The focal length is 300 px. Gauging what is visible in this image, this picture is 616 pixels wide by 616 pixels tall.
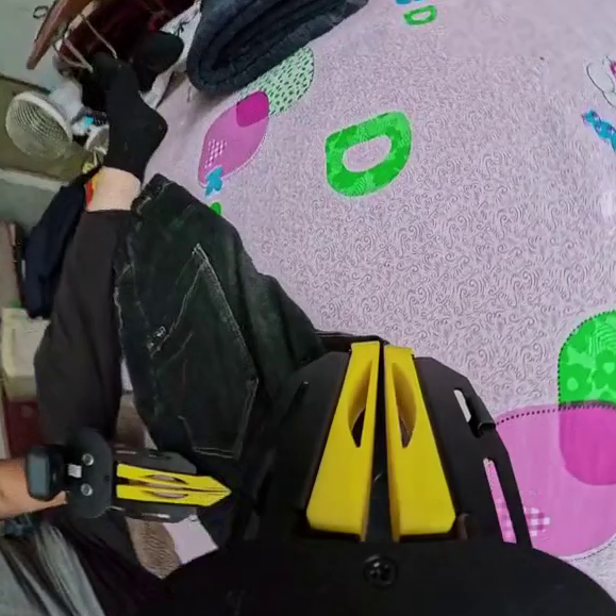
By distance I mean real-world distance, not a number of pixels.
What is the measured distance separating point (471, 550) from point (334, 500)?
0.104 ft

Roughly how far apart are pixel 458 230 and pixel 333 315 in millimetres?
111

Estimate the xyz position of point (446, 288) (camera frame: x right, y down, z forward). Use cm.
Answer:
(9.1, -1.4, 18.5)

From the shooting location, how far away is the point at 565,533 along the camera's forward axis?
0.11 m

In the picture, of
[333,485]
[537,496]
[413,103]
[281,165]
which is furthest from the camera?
[281,165]

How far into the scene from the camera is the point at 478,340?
6.62 inches

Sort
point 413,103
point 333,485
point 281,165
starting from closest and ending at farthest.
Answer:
point 333,485 < point 413,103 < point 281,165

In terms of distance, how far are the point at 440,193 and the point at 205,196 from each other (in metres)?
0.28

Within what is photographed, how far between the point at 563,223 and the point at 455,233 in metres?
0.07

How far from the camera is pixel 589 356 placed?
12.6 centimetres

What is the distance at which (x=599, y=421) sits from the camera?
116mm

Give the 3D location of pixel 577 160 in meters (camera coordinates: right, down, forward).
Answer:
(0.177, -0.112, 0.138)

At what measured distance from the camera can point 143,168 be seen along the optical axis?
0.46m

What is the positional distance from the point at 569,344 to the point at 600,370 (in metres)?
0.03

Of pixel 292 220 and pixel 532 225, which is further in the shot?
pixel 292 220

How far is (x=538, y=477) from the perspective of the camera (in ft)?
0.43

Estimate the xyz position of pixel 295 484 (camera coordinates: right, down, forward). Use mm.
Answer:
(-5, 41, 63)

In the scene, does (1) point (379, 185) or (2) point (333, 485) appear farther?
(1) point (379, 185)

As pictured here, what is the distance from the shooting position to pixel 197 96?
0.44 meters

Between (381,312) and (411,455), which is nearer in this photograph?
(411,455)

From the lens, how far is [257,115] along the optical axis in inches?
12.91

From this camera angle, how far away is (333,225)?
24.1cm

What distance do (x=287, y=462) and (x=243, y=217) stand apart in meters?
0.28
